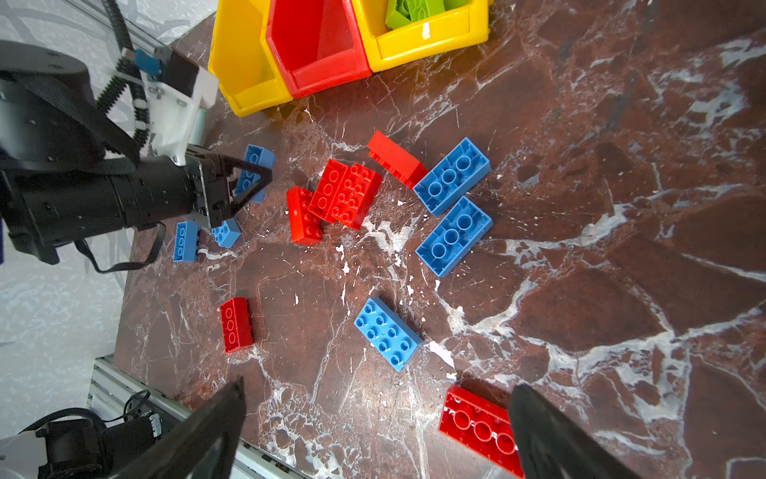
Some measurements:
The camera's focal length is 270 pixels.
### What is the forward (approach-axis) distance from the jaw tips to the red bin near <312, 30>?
39.1 centimeters

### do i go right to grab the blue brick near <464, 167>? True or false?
true

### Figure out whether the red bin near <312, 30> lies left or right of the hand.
left

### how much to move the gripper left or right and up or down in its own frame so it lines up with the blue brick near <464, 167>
right by 8.4 centimeters, up by 3.2 centimeters

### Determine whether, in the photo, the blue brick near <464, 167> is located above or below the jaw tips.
above

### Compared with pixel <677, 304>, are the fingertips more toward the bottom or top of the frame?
bottom

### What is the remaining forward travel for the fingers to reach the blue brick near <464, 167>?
19.5 centimeters

